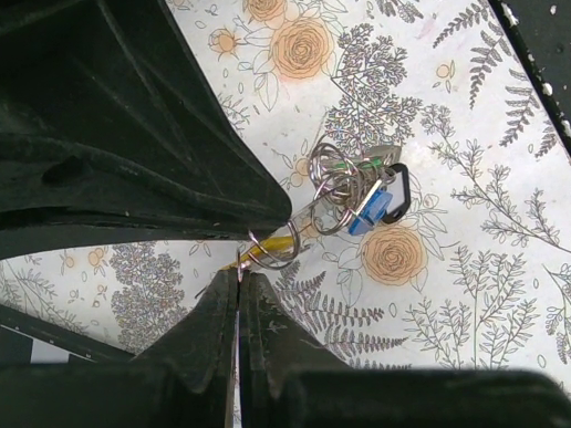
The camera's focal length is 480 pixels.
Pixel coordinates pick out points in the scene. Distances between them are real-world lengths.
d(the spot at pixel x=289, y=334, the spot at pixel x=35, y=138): 5.7 cm
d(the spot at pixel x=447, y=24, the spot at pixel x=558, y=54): 6.3 cm
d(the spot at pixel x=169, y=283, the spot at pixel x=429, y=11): 25.3 cm
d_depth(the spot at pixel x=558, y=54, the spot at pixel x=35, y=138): 20.7 cm
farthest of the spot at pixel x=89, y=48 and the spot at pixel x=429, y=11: the spot at pixel x=429, y=11
